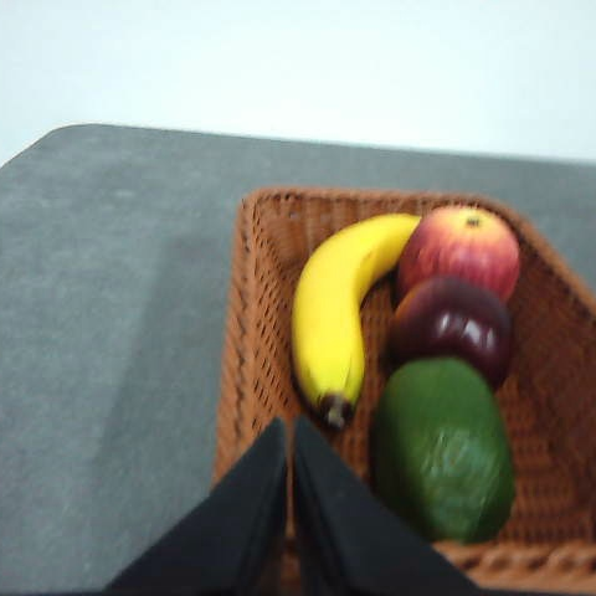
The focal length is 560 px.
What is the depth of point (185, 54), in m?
0.650
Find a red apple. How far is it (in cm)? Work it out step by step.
Position in the image: (460, 247)
Endpoints: (405, 247), (519, 257)
Size in the image = √((519 - 405)² + (257 - 247)²) = 114 px
Real size ≈ 6.5 cm
Depth = focal length · real size / size in the image = 560 · 6.5 / 114 = 31.9 cm
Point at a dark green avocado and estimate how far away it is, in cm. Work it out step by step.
Position in the image: (442, 450)
Endpoints: (370, 450), (509, 450)
Size in the image = 509 - 370 = 139 px
Real size ≈ 5.7 cm
Depth = focal length · real size / size in the image = 560 · 5.7 / 139 = 23.0 cm
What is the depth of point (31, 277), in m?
0.388
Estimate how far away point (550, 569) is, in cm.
16.8
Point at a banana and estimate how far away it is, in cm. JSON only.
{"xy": [333, 306], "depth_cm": 29.6}
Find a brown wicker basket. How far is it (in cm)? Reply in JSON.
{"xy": [591, 385], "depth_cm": 27.0}
